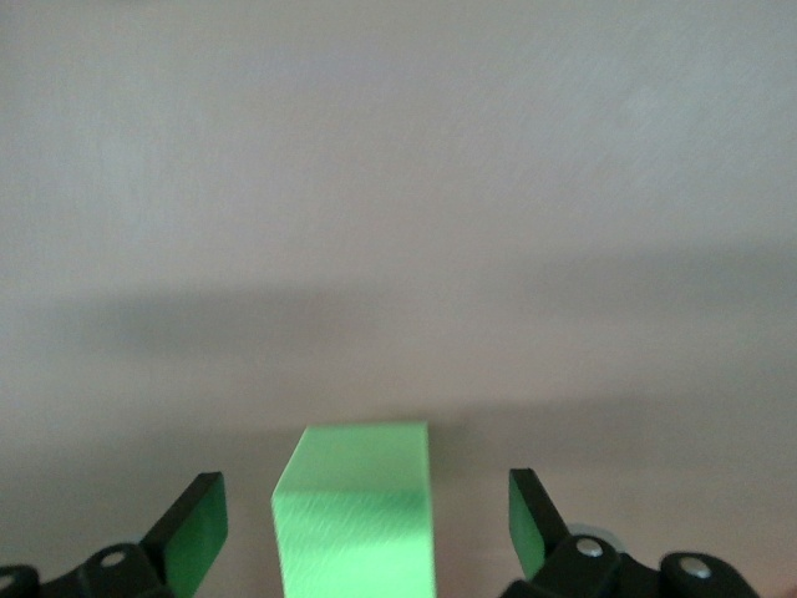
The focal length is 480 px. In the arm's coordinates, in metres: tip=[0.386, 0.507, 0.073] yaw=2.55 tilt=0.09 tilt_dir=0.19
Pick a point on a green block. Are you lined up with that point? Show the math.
Green block: at (355, 498)
Where the gripper would land: (387, 398)
Offset right in the image ≈ -0.005 m
Offset up in the image ≈ -0.011 m
Image right, in the arm's axes = (cos(yaw), sin(yaw)) = (cos(2.55), sin(2.55)) = (-0.830, 0.558)
Image up, in the arm's axes = (-sin(yaw), cos(yaw)) = (-0.558, -0.830)
Move = offset right × image right + offset up × image up = -0.005 × (-0.830, 0.558) + (-0.011) × (-0.558, -0.830) = (0.010, 0.006) m
Target = tip + move = (0.386, 0.507) + (0.010, 0.006) = (0.396, 0.513) m
Distance to move = √(0.010² + 0.006²) = 0.012 m
Lined up (within 0.02 m)? 0.012 < 0.02, so yes
